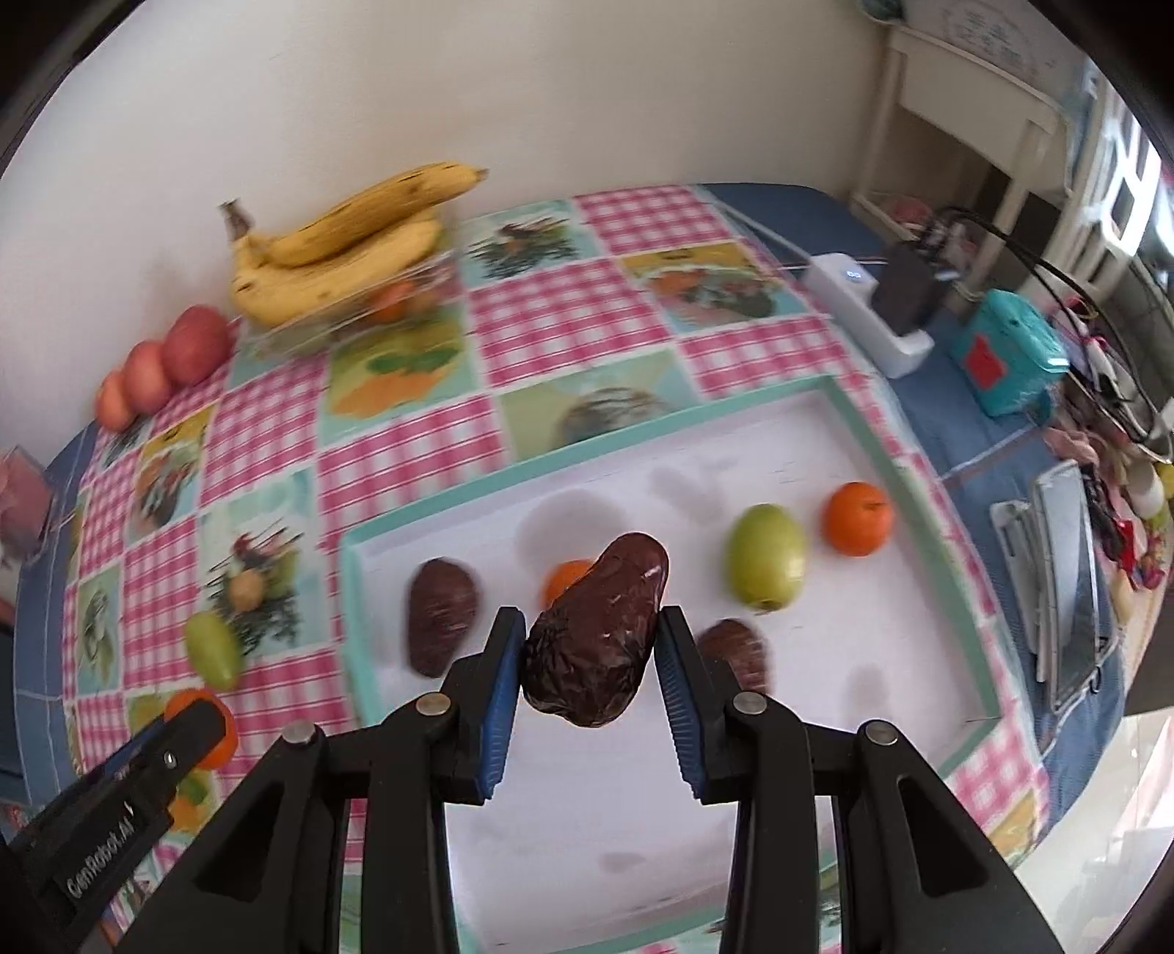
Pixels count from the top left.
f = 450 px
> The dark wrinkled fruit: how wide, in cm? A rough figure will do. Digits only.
3
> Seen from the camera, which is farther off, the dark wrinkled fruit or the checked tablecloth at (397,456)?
checked tablecloth
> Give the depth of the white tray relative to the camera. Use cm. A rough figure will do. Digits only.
24
